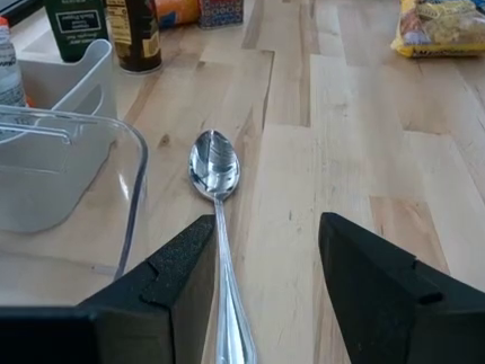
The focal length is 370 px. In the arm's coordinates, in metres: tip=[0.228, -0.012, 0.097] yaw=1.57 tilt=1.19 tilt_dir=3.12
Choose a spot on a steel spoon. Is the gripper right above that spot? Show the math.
Steel spoon: pixel (214, 167)
Going straight down, the gripper lands: below the image
Offset right in the image ≈ -0.022 m
Offset up in the image ≈ 0.133 m
Image right, in the arm's axes = (cos(yaw), sin(yaw)) = (cos(1.57), sin(1.57)) = (0.001, 1.000)
Image up, in the arm's axes = (-sin(yaw), cos(yaw)) = (-1.000, 0.001)
Move = offset right × image right + offset up × image up = -0.022 × (0.001, 1.000) + 0.133 × (-1.000, 0.001) = (-0.133, -0.022) m
Target = tip + move = (0.228, -0.012) + (-0.133, -0.022) = (0.095, -0.034) m
Distance to move = √((-0.133)² + (-0.022)²) = 0.135 m
Lined up (within 0.02 m)? 0.135 ≥ 0.02, so no
